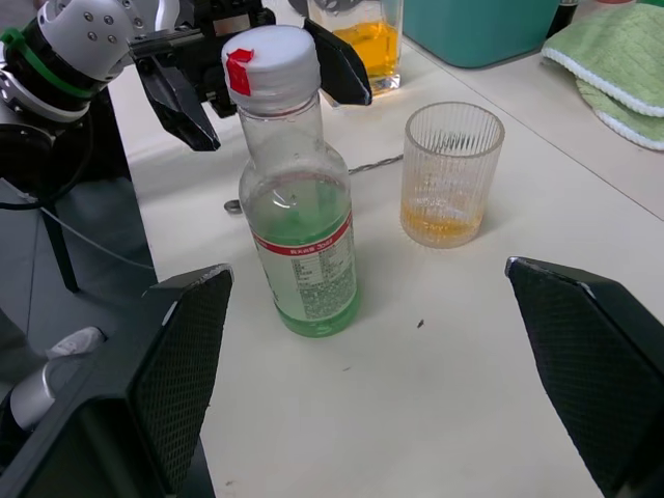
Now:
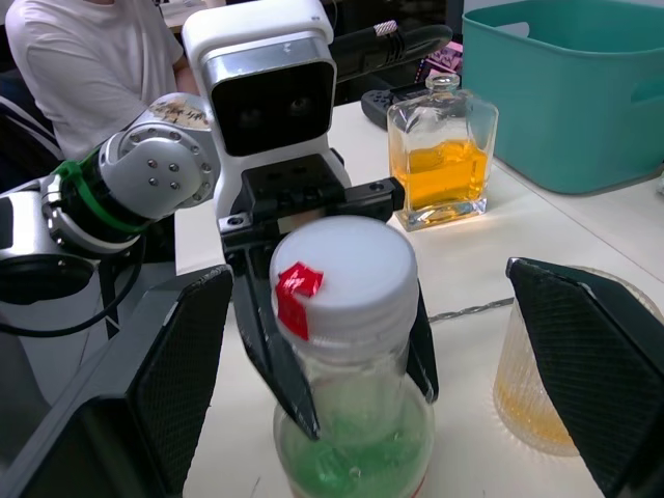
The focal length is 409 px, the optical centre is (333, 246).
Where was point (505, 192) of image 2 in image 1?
[417, 69]
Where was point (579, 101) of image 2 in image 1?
out of view
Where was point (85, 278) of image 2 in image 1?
[46, 149]
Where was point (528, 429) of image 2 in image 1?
[422, 233]
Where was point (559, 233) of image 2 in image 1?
[459, 101]
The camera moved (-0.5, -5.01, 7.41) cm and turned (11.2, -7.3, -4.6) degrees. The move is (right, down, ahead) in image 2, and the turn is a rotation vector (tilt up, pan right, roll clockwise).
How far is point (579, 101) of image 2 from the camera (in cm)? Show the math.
Same point in image 1: out of view, so can't triangulate
Depth ≈ 37.9 cm
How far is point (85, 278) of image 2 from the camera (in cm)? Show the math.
Same point in image 1: (46, 149)
Lens distortion: small
Corrected for the turn = (46, 149) rotated by (-11.2, 7.3, 4.6) degrees = (129, 216)
Parallax in y = 216 − 278 = -62 px
Pixels from centre = 216 − 246 = -30 px
Depth = (focal length × move down − pixels from centre × move ahead) ÷ parallax = (409 × (-5.01) − (-30) × 7.41) ÷ (-62) = (-2049.09 − (-222.3)) ÷ (-62) = -1826.79 ÷ (-62) = 29.5 cm
